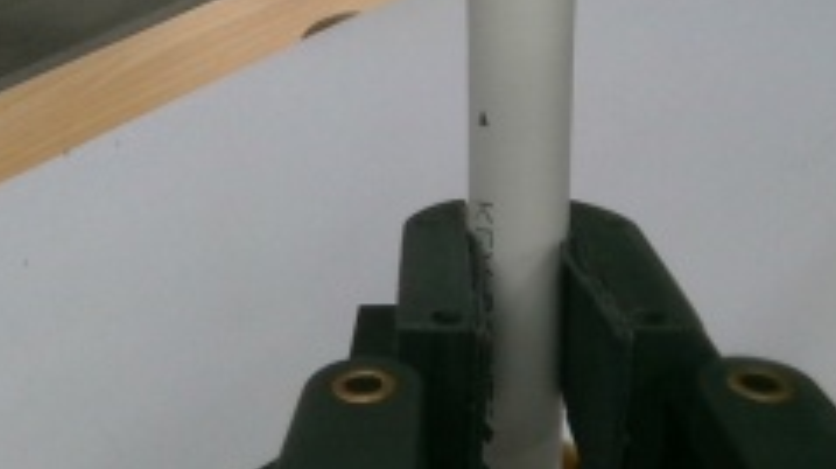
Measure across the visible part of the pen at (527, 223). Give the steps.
Actual size ≈ 1.2 cm
Edges: (466, 223), (568, 223)
Size in the image = 568 - 466 = 102 px
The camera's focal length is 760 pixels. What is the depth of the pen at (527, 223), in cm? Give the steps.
Distance from the camera = focal length × actual size / size in the image = 760 × 1.2 / 102 = 8.9 cm
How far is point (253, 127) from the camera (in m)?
0.309
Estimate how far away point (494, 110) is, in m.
0.088
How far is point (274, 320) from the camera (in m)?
0.243
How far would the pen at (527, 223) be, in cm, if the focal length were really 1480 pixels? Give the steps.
Distance from the camera = focal length × actual size / size in the image = 1480 × 1.2 / 102 = 17.4 cm
